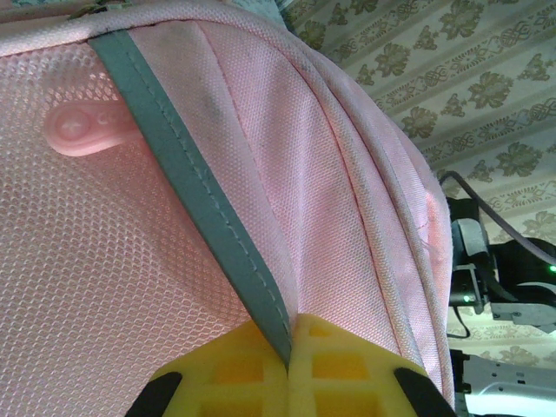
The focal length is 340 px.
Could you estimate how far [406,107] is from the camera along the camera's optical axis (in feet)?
2.317

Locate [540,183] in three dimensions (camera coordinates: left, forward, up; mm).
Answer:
(-485, 624, 47)

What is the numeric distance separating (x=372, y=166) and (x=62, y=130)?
102mm

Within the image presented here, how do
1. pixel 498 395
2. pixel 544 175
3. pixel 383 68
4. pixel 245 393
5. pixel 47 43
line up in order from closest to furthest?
pixel 245 393 → pixel 47 43 → pixel 498 395 → pixel 544 175 → pixel 383 68

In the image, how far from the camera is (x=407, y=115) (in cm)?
71.1

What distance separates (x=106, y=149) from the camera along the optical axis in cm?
9.8

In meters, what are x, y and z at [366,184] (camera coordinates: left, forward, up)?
(-0.031, 0.124, 0.009)

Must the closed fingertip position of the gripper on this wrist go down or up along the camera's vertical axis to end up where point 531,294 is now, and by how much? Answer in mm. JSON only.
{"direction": "down", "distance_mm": 47}

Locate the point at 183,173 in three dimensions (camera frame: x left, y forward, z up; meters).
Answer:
(0.023, 0.080, 0.008)

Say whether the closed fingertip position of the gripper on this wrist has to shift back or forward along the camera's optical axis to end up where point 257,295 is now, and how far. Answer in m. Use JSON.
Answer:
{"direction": "back", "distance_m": 0.019}

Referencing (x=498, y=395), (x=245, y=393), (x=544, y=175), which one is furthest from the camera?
(x=544, y=175)

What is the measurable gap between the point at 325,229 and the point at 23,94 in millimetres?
100

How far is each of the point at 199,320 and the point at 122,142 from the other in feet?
0.188

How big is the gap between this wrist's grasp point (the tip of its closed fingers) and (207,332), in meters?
0.026

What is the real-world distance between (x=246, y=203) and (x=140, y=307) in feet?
0.149

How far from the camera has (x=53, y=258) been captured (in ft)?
0.318

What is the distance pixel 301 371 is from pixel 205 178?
0.155ft

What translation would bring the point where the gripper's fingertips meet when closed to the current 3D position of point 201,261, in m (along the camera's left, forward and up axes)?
(0.026, 0.007, 0.019)

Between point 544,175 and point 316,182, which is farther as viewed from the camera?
point 544,175

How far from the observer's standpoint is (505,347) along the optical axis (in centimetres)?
74.5

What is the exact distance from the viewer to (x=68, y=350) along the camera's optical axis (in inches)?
3.82

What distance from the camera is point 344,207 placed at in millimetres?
125

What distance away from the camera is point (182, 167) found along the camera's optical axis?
0.080 meters

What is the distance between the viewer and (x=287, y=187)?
119mm

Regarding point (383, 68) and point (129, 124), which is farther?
point (383, 68)

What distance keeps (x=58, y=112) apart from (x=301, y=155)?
0.075 meters

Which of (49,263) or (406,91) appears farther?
(406,91)
